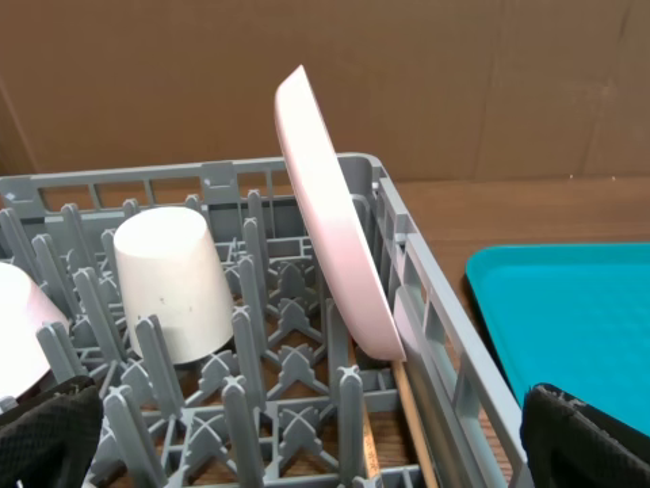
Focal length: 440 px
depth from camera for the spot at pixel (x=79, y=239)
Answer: 38.1 cm.
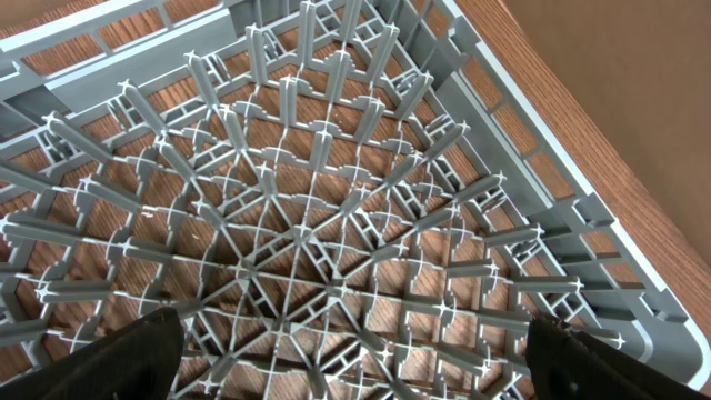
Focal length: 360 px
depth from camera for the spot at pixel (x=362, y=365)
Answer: 32.7 cm.
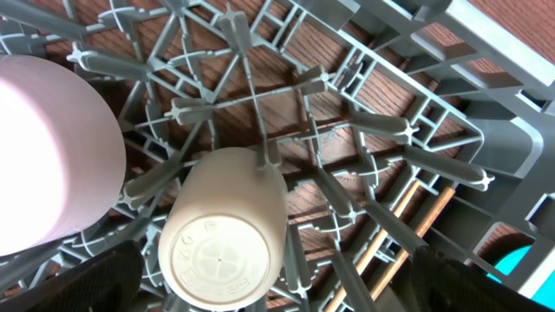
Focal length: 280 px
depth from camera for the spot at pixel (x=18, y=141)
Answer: 13.1 cm.
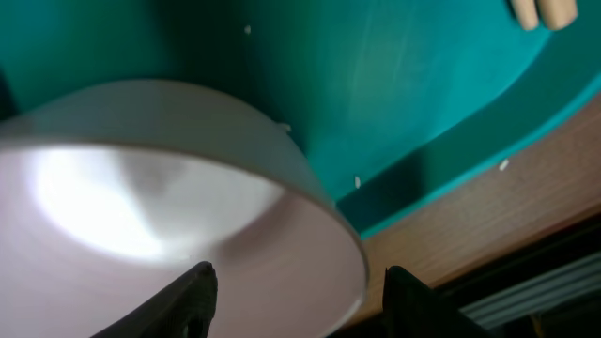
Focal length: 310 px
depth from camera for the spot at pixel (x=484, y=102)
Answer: 10.9 cm.
